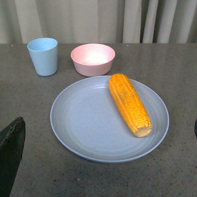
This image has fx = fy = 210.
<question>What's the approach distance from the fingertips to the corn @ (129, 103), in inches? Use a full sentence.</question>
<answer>Along the gripper's pointing direction, the corn @ (129, 103) lies ahead of the fingertips by 9.2 in.</answer>
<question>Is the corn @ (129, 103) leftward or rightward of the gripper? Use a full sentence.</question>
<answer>Compared with the jaws, the corn @ (129, 103) is off to the right.</answer>
